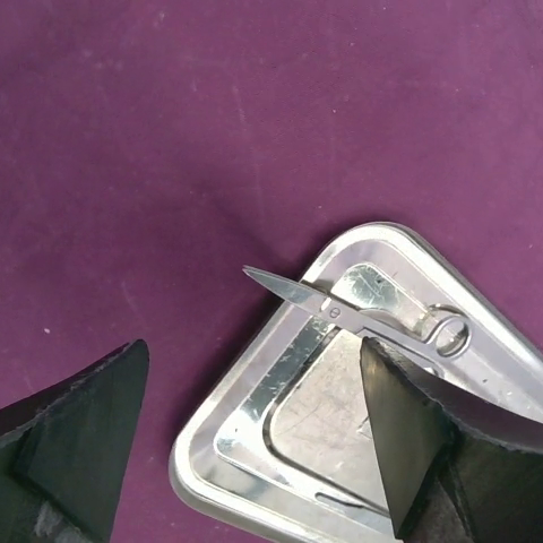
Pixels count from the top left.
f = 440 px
In a straight line, how far is the scissors at (x=362, y=317) from the fingertips? Tell me briefly.
It measures 7.8 cm.

